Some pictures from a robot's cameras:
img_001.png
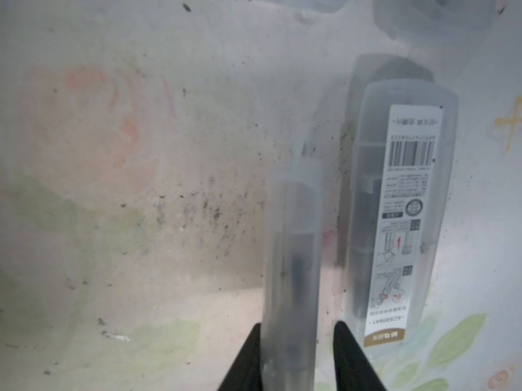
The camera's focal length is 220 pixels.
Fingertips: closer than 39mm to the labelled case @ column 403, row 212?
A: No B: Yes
A

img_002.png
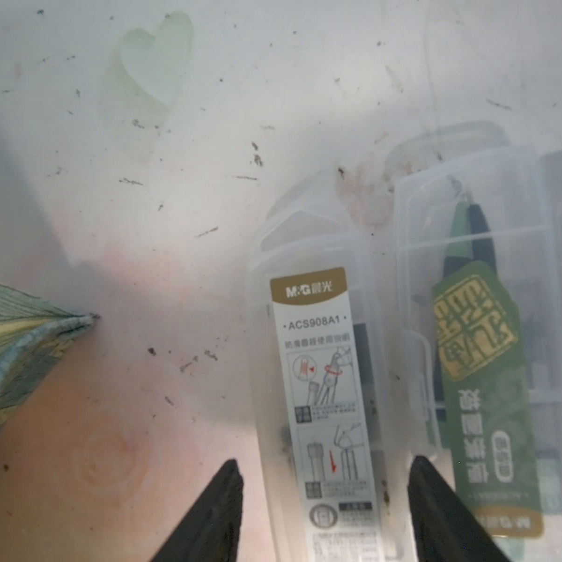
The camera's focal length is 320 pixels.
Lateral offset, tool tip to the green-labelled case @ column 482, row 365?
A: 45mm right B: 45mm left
A

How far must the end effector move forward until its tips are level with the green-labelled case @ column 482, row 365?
7mm.

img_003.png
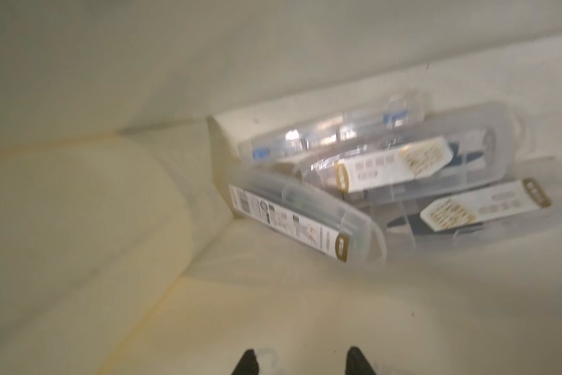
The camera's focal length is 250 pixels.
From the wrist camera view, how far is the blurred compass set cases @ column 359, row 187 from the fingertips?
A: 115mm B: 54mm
A

